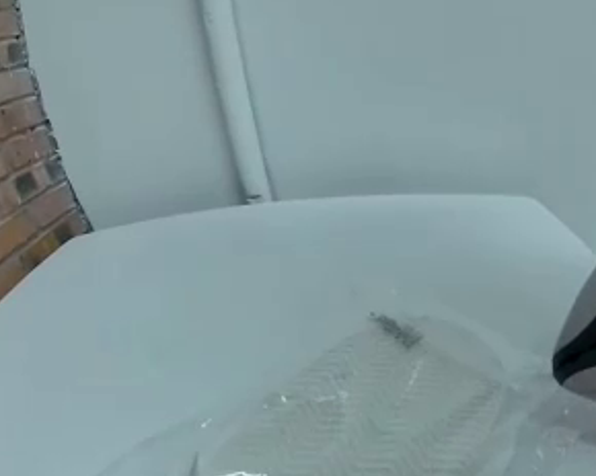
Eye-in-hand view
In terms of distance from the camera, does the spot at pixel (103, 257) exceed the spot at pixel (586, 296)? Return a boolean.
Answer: True
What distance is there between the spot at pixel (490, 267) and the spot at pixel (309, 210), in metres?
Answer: 0.240 meters
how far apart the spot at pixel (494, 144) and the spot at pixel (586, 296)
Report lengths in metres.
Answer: 0.416 meters
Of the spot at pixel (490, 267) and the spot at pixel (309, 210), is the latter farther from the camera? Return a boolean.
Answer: True
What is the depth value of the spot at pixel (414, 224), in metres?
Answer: 0.334 meters
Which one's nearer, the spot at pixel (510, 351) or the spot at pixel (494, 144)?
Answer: The spot at pixel (510, 351)
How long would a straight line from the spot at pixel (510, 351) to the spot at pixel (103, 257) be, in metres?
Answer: 0.492 meters
